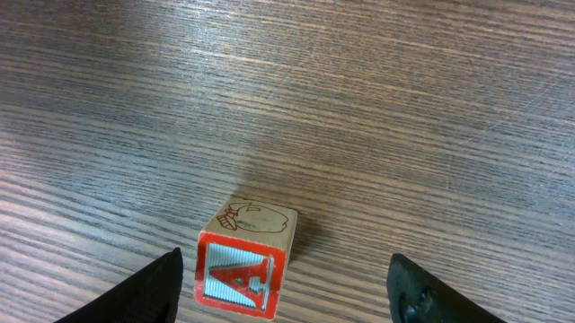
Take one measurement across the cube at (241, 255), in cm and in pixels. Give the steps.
Real span ≈ 3.0 cm
Edges: (197, 246), (286, 265)
Apparent span = sqrt((286 - 197)^2 + (265 - 246)^2) = 91 px
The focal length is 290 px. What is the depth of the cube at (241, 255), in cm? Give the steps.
Distance = focal length * real span / apparent span = 290 * 3.0 / 91 = 9.6 cm
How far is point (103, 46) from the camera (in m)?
0.115
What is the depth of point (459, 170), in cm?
10.7
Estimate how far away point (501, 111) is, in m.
0.100
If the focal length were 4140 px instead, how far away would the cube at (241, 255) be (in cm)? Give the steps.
Distance = focal length * real span / apparent span = 4140 * 3.0 / 91 = 136.5 cm
